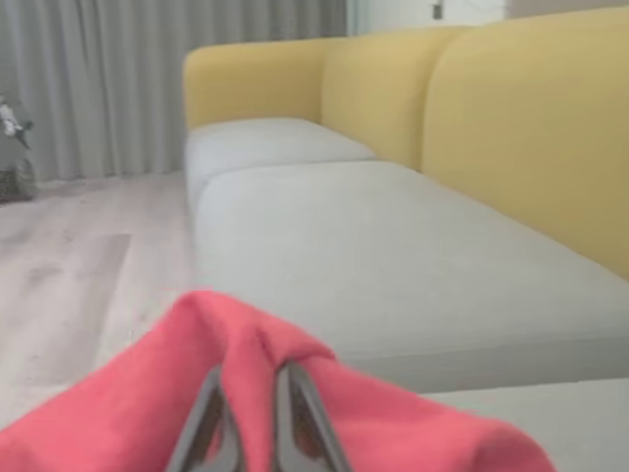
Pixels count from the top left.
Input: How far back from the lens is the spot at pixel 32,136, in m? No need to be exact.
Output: 3.56 m.
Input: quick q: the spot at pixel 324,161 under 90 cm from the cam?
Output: No.
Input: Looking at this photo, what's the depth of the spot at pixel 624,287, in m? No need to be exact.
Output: 0.82 m.
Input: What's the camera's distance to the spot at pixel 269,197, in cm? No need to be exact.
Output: 127 cm.
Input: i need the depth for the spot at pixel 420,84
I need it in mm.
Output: 1766 mm.
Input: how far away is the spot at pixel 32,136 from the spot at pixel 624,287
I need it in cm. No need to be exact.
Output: 347 cm.
